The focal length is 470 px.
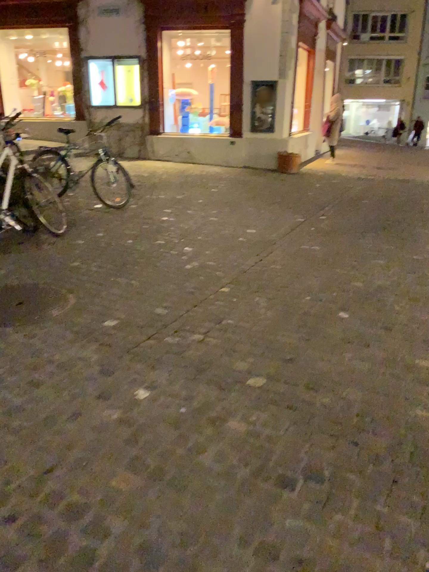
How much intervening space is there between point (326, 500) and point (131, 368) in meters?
1.25

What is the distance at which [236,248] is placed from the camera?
4789 millimetres

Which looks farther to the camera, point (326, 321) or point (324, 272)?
point (324, 272)

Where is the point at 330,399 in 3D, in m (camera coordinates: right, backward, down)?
(0.56, -2.27, 0.57)

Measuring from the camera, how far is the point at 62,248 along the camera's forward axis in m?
4.68

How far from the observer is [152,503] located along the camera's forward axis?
5.37 ft

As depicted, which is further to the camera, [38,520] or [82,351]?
[82,351]

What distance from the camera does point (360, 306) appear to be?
3.38m

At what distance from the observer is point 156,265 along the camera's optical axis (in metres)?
4.25

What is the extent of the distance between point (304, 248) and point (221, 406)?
9.20 ft

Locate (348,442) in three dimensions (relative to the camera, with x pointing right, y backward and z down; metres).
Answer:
(0.56, -1.98, 0.68)

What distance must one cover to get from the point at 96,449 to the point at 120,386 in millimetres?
479

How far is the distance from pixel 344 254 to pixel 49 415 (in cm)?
318

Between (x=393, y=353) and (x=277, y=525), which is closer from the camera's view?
(x=277, y=525)

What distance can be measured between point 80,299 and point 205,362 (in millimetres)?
1307

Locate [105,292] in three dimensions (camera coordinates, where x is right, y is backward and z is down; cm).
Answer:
(-83, -362, 10)

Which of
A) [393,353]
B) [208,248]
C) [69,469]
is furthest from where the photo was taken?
[208,248]

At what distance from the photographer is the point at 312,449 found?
192 cm

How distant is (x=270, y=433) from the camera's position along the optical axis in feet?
6.66

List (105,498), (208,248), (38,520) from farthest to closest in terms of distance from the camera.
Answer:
(208,248)
(105,498)
(38,520)

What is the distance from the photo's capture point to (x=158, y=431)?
2.04m

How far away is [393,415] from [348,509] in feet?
2.08

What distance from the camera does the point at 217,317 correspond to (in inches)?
127
